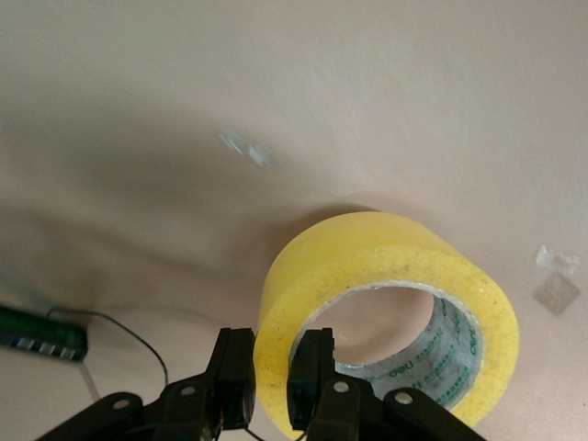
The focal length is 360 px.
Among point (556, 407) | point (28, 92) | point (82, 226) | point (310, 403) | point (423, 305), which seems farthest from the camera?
point (556, 407)

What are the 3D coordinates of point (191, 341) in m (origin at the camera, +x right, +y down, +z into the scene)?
(-0.065, 0.072, 0.217)

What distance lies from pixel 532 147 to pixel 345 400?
0.630ft

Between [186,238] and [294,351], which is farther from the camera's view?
[186,238]

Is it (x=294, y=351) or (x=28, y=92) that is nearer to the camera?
(x=294, y=351)

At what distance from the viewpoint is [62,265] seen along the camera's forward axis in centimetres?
19.5

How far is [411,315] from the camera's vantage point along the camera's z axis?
0.737 ft

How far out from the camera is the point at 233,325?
0.217m

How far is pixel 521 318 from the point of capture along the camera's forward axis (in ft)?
0.788

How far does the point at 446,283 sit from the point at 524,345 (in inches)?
6.78

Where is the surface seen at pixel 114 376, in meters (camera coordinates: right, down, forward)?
(-0.113, 0.094, 0.218)

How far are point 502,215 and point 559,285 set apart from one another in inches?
2.83

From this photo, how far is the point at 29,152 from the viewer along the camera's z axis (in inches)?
6.94

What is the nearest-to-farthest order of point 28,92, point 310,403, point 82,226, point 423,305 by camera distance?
1. point 310,403
2. point 28,92
3. point 82,226
4. point 423,305

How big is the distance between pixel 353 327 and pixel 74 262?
0.166 m

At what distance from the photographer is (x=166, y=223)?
195 mm

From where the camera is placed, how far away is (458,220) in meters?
0.215

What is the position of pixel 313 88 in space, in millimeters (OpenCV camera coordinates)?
(9, -70, 184)

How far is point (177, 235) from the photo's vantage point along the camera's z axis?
19.8cm

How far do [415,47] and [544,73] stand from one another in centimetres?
7.7

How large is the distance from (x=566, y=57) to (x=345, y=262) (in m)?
0.182

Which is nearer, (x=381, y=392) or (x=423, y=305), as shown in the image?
(x=381, y=392)

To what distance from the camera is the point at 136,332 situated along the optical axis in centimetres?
21.1
